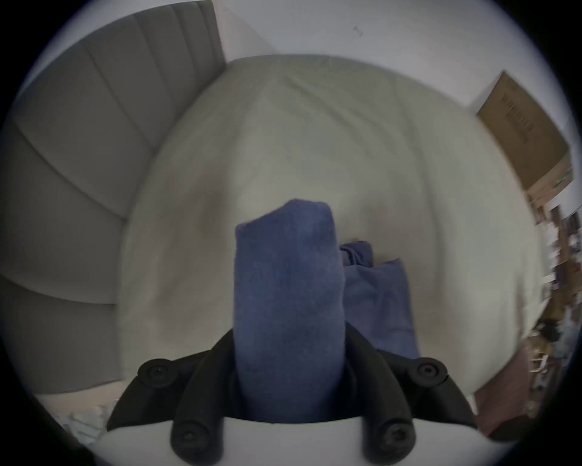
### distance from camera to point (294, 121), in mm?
around 293 mm

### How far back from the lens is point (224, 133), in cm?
around 29.1 cm

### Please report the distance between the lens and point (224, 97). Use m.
around 0.361 m

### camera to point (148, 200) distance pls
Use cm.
around 24.8 cm

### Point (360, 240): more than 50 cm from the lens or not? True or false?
false

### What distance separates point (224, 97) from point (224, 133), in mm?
around 205 mm

